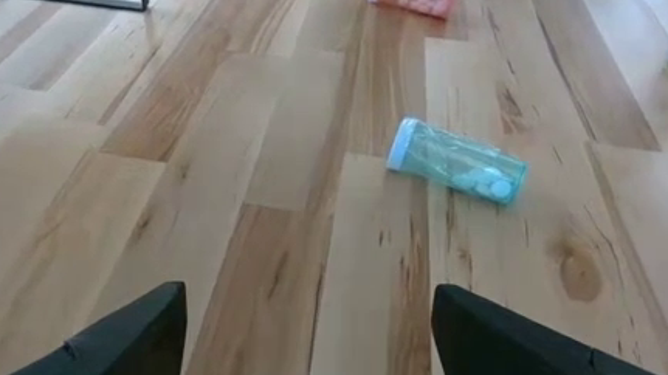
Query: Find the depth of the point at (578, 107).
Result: 328 mm
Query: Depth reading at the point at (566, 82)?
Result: 349 mm
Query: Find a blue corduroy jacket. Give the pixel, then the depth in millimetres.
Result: Not in this picture
